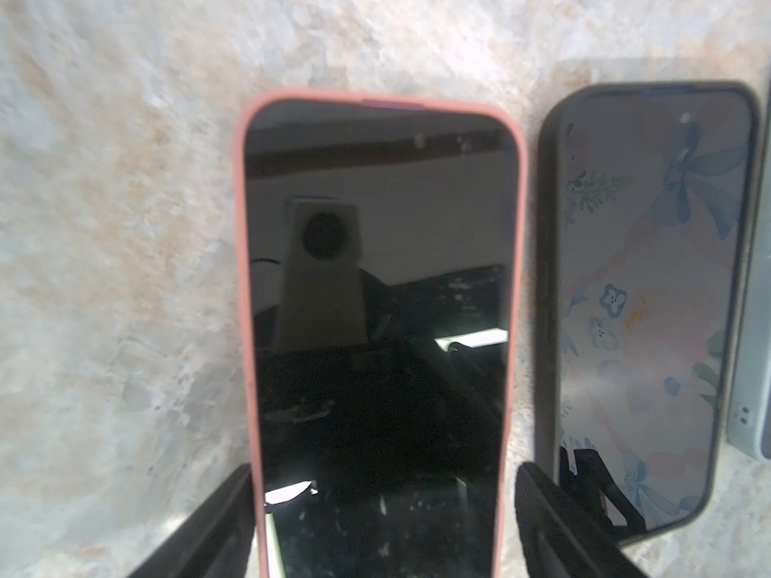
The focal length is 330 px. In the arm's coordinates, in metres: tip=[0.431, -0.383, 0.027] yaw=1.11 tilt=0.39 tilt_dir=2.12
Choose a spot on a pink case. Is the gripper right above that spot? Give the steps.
Pink case: at (242, 275)
Going straight down, the gripper lands at: (382, 476)
Offset right in the image ≈ -0.035 m
Offset up in the image ≈ 0.056 m
Image right, in the arm's axes = (cos(yaw), sin(yaw)) = (cos(1.11), sin(1.11)) = (0.445, 0.896)
Image up, in the arm's axes = (-sin(yaw), cos(yaw)) = (-0.896, 0.445)
Move = offset right × image right + offset up × image up = -0.035 × (0.445, 0.896) + 0.056 × (-0.896, 0.445) = (-0.066, -0.006) m
Target = tip + move = (0.431, -0.383) + (-0.066, -0.006) = (0.365, -0.389) m
Distance to move = √((-0.066)² + (-0.006)²) = 0.066 m
Lined up (within 0.02 m)? 0.066 ≥ 0.02, so no
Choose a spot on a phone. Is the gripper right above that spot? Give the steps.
Phone: at (378, 315)
Going straight down, the gripper lands at: (382, 476)
Offset right in the image ≈ -0.001 m
Offset up in the image ≈ 0.045 m
Image right, in the arm's axes = (cos(yaw), sin(yaw)) = (cos(1.11), sin(1.11)) = (0.445, 0.896)
Image up, in the arm's axes = (-sin(yaw), cos(yaw)) = (-0.896, 0.445)
Move = offset right × image right + offset up × image up = -0.001 × (0.445, 0.896) + 0.045 × (-0.896, 0.445) = (-0.041, 0.019) m
Target = tip + move = (0.431, -0.383) + (-0.041, 0.019) = (0.390, -0.364) m
Distance to move = √((-0.041)² + 0.019²) = 0.045 m
Lined up (within 0.02 m)? 0.045 ≥ 0.02, so no
